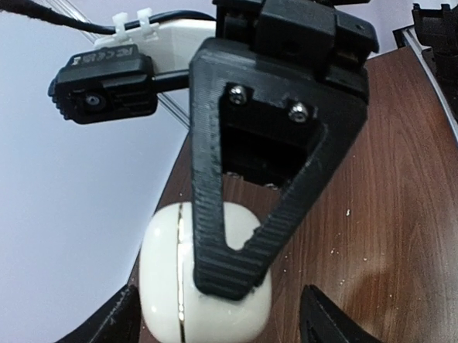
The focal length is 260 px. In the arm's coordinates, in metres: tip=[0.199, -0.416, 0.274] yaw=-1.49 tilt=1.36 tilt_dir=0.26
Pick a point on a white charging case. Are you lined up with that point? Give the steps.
White charging case: pixel (180, 314)
Where the gripper would land, going straight down: (219, 300)
Offset right in the image ≈ 0.004 m
Offset up in the image ≈ -0.012 m
Image right, in the arm's axes = (cos(yaw), sin(yaw)) = (cos(-1.49), sin(-1.49)) = (0.081, -0.997)
Image up, in the arm's axes = (-sin(yaw), cos(yaw)) = (0.997, 0.081)
Move = offset right × image right + offset up × image up = 0.004 × (0.081, -0.997) + (-0.012) × (0.997, 0.081) = (-0.012, -0.005) m
Target = tip + move = (0.199, -0.416) + (-0.012, -0.005) = (0.187, -0.421) m
Distance to move = √((-0.012)² + (-0.005)²) = 0.013 m
Lined up (within 0.02 m)? 0.013 < 0.02, so yes
